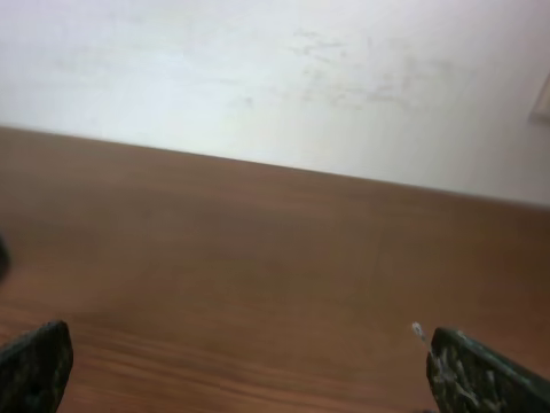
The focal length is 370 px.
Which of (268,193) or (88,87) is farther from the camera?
(88,87)

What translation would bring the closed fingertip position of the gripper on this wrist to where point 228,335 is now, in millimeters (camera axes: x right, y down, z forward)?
(-33, 72, 210)

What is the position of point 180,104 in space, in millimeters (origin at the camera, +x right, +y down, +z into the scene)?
(-154, -165, 595)

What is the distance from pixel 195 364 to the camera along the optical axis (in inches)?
10.91

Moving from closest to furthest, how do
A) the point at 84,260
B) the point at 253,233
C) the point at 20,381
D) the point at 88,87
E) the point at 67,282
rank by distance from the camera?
the point at 20,381
the point at 67,282
the point at 84,260
the point at 253,233
the point at 88,87

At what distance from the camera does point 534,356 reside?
0.34 metres

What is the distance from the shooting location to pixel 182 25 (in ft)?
1.77

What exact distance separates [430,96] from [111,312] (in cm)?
51.8

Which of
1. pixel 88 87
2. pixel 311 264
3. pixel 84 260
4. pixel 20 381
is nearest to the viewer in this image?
pixel 20 381

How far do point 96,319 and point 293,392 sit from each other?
168 mm

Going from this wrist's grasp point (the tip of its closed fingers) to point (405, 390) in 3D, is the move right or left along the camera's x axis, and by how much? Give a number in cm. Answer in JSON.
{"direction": "right", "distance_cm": 10.3}

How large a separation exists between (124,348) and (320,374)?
0.15 metres

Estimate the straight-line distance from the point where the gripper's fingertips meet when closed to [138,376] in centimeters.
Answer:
20.9

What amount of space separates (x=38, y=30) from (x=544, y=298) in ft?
2.52

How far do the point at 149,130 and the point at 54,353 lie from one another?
0.58 metres

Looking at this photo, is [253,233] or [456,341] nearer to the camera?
[456,341]

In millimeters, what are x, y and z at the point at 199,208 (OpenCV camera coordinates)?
(-97, 2, 474)

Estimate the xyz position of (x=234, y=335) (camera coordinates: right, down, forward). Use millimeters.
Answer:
(-34, 106, 305)

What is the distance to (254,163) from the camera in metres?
0.63

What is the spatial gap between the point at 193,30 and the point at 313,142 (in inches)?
9.90

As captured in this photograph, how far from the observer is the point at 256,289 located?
1.174 ft

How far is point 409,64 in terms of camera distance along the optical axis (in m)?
0.55

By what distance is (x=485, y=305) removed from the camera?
386 millimetres

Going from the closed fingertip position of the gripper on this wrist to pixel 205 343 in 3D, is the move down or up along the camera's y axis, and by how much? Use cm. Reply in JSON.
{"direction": "down", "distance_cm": 7.5}

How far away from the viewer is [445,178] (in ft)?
2.05

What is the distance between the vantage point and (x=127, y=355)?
27.4cm

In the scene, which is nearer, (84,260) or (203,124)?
(84,260)
